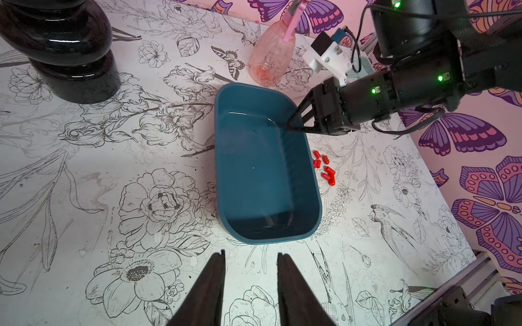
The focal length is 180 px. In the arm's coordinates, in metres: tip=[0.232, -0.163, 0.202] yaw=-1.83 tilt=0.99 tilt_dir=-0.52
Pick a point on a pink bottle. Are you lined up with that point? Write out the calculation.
Pink bottle: pixel (272, 52)
Spot straight below the gripper: (200, 261)
Error right in the picture ≈ 0.078 m
Error up in the picture ≈ 0.327 m
Picture right, in the arm's axes = (cos(yaw), sin(yaw)) = (cos(-1.83), sin(-1.83)) = (-0.256, -0.967)
Picture up, in the arm's axes = (-sin(yaw), cos(yaw)) = (0.967, -0.256)
Move = error right × picture right + error up × picture up = 0.078 × (-0.256, -0.967) + 0.327 × (0.967, -0.256) = (0.296, -0.159) m
Target = tip + move = (0.232, -0.163) + (0.296, -0.159) = (0.528, -0.322) m
Distance to move = √(0.296² + (-0.159)²) = 0.336 m
Lined up (within 0.02 m)? 0.336 ≥ 0.02, so no
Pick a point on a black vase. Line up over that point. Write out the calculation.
Black vase: pixel (60, 32)
Spot straight below the gripper: (200, 261)
Error right in the picture ≈ -0.184 m
Error up in the picture ≈ 0.202 m
Picture right, in the arm's axes = (cos(yaw), sin(yaw)) = (cos(-1.83), sin(-1.83)) = (-0.256, -0.967)
Picture up, in the arm's axes = (-sin(yaw), cos(yaw)) = (0.967, -0.256)
Move = error right × picture right + error up × picture up = -0.184 × (-0.256, -0.967) + 0.202 × (0.967, -0.256) = (0.242, 0.126) m
Target = tip + move = (0.232, -0.163) + (0.242, 0.126) = (0.474, -0.037) m
Distance to move = √(0.242² + 0.126²) = 0.273 m
Lined up before moving (within 0.02 m)? 0.273 ≥ 0.02, so no
